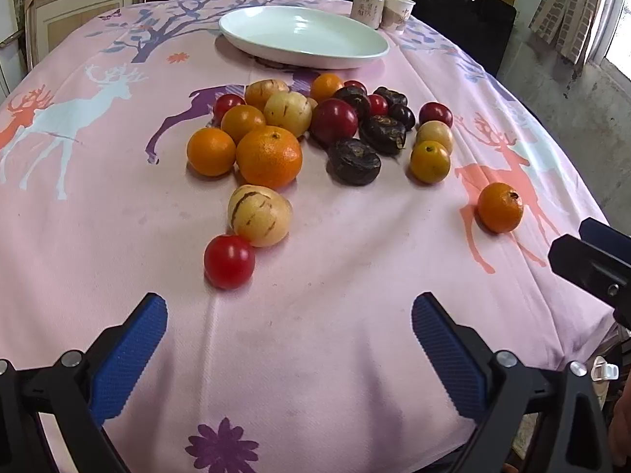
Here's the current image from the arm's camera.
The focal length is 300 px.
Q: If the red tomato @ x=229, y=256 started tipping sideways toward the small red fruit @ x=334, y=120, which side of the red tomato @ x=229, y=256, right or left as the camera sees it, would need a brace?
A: Right
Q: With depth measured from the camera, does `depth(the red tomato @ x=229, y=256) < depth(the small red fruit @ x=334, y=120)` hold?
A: Yes
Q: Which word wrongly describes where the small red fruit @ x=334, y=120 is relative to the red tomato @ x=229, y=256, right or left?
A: Left
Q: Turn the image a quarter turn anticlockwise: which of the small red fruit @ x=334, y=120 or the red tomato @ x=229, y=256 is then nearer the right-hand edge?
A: The red tomato
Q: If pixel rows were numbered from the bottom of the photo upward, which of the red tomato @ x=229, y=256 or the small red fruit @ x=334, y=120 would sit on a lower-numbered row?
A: The red tomato
